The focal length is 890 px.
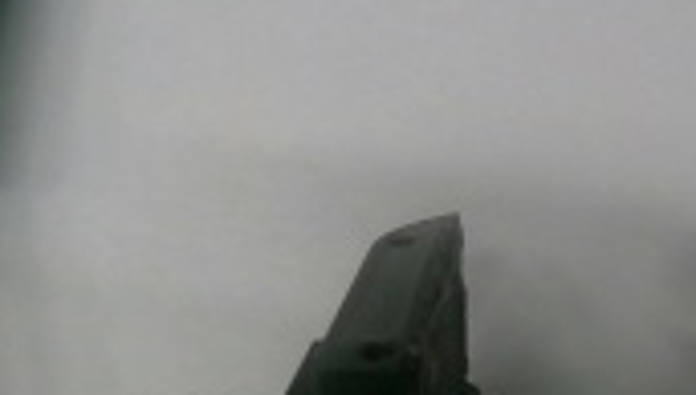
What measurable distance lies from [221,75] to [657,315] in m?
0.09

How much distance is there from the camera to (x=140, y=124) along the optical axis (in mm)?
175

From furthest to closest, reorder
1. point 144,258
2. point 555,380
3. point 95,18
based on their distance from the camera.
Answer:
point 95,18 > point 144,258 > point 555,380

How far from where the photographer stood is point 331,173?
16.2cm

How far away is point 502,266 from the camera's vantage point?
0.15m

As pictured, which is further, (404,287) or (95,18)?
(95,18)

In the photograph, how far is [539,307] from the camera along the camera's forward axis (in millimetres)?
144

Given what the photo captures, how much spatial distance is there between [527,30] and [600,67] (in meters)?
0.02

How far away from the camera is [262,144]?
167mm

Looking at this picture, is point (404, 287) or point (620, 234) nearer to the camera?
point (404, 287)

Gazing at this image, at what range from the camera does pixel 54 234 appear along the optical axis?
0.17 meters

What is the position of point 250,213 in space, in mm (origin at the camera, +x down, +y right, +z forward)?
(3, -16, 161)

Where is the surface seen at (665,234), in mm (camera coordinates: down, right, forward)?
(6, 54, 146)

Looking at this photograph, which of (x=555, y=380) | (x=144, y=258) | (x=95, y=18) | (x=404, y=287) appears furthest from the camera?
(x=95, y=18)

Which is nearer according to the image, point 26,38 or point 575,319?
point 575,319

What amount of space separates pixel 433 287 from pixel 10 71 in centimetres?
12.7

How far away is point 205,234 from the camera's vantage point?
0.16 metres

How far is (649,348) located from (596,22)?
6.5 centimetres

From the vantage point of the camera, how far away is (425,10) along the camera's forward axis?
0.575 ft

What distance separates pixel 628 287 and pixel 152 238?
0.08 meters

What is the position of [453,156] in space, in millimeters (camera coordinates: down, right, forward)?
(-7, 19, 159)

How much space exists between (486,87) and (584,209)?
3.1 centimetres

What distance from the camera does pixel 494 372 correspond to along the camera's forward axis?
0.14 metres
